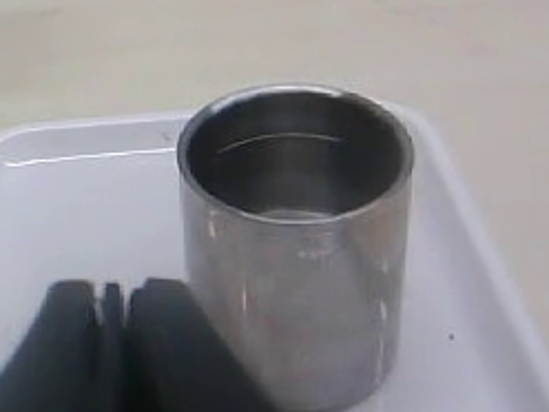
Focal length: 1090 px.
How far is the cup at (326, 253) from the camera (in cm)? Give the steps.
True size ≈ 6.6 cm
Edges: (187, 253), (406, 253)
Size in pixels = 406 − 187 = 219 px
Depth = focal length × true size ÷ size in pixels = 1090 × 6.6 ÷ 219 = 32.8 cm
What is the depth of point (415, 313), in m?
0.37
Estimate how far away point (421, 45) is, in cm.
51.9
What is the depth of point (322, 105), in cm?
35.8
